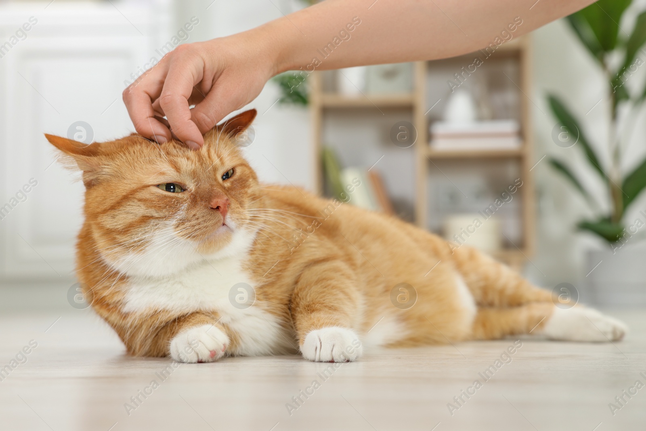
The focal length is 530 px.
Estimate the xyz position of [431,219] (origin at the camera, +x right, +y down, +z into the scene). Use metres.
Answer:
(0.78, 0.03, 3.84)

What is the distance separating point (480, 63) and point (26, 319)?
10.8 ft

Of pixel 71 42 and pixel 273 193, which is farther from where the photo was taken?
pixel 71 42

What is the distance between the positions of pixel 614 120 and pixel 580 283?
3.66 ft

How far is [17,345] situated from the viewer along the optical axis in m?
1.79

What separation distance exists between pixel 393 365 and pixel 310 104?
9.28 ft

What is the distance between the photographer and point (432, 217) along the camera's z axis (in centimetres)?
384

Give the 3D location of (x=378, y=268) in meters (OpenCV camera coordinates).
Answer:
(0.17, 0.16, 1.64)

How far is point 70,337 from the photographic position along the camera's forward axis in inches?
80.7

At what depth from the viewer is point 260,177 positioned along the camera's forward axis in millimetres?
1700

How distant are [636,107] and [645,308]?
128cm

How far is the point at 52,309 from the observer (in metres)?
3.80

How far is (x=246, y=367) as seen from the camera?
3.93 ft

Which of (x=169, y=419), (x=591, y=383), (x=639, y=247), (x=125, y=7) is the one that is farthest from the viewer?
(x=125, y=7)

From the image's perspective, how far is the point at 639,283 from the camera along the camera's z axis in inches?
123

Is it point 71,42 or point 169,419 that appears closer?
point 169,419

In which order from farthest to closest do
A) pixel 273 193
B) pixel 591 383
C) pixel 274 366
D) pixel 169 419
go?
pixel 273 193, pixel 274 366, pixel 591 383, pixel 169 419

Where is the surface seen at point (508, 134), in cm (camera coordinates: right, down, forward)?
(119, -52, 341)

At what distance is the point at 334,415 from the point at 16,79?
156 inches

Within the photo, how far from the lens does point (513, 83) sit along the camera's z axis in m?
3.78

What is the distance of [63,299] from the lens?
4.00 metres

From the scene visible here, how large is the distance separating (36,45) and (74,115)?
2.02 feet

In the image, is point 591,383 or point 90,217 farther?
point 90,217
